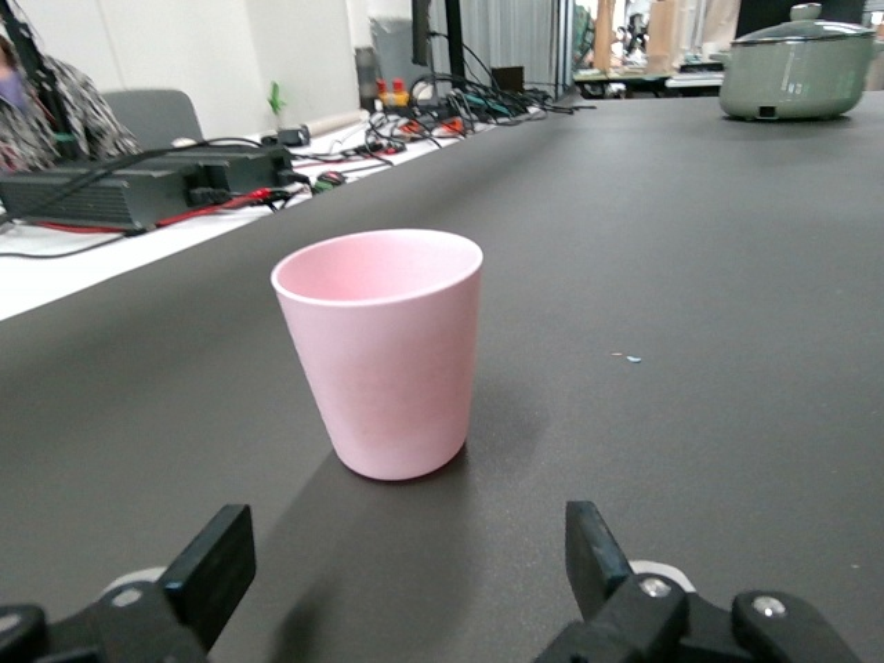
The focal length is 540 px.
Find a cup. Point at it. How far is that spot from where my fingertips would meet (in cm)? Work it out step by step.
Where the fingertips would meet: at (412, 539), depth ≈ 16.4 cm
Cup: at (379, 304), depth ≈ 16.2 cm
Forward = object depth - fingertip depth = 16.2 - 16.4 = -0.2 cm
Right of the fingertips ≈ -1.0 cm
Down from the fingertips ≈ -7.2 cm
Straight-line distance = √(forward² + right² + down²) = √((-0.2)² + (-1.0)² + (-7.2)²) = 7.3 cm
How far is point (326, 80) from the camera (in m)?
2.636
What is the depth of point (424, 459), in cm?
20.5
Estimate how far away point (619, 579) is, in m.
0.114
